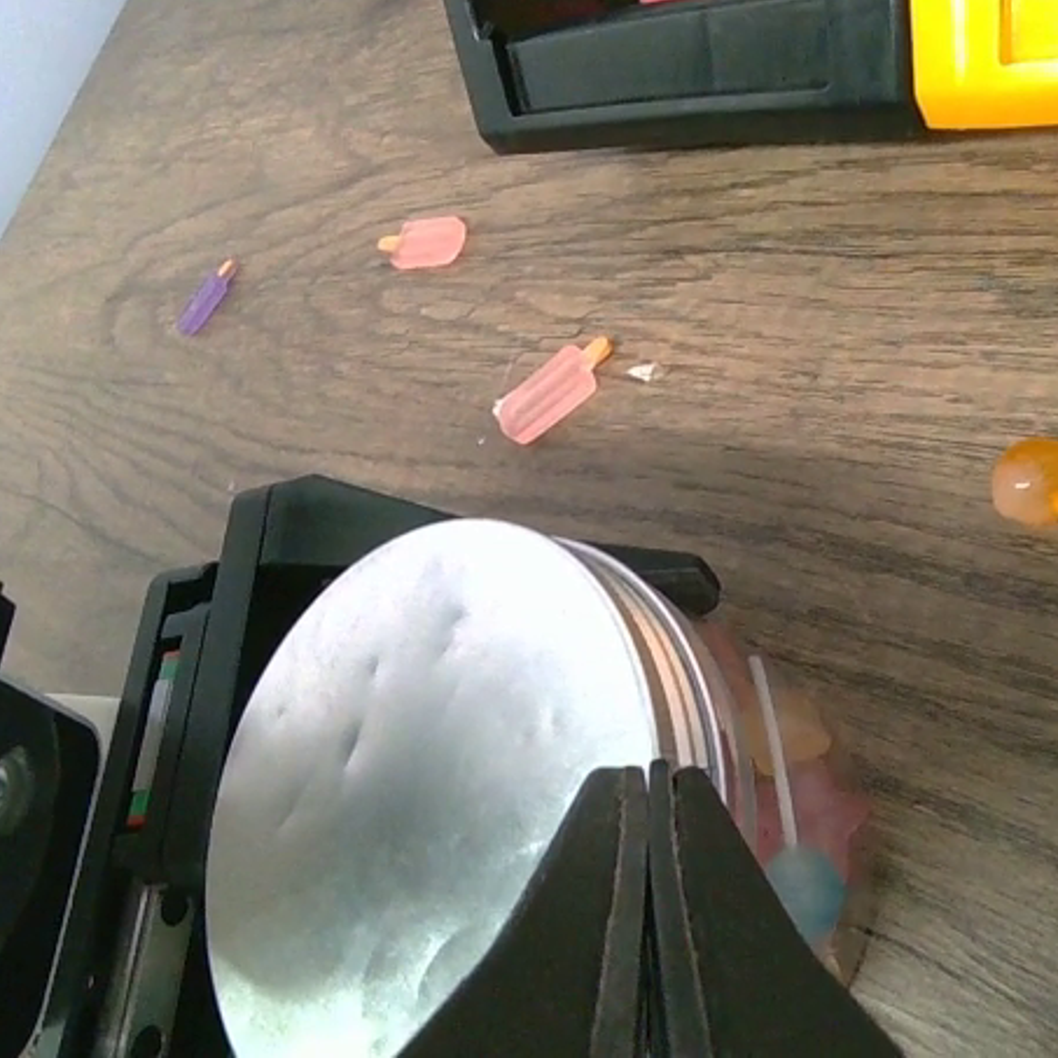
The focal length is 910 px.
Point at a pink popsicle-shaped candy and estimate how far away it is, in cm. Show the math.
Location: (564, 381)
Endpoints: (505, 431), (609, 344)
Apparent span = √((609 − 505)² + (431 − 344)²) = 136 px
Actual span ≈ 3.5 cm
Distance from the camera = focal length × actual span / apparent span = 910 × 3.5 / 136 = 23.4 cm
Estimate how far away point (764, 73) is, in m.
0.179
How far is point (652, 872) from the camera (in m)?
0.077
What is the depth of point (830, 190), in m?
0.206
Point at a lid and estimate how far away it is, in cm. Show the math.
Location: (428, 720)
Endpoints: (215, 990), (583, 565)
Apparent span = √((583 − 215)² + (990 − 565)²) = 562 px
Actual span ≈ 7.6 cm
Distance from the camera = focal length × actual span / apparent span = 910 × 7.6 / 562 = 12.3 cm
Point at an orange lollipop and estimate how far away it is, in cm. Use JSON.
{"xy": [1040, 479], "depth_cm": 14.6}
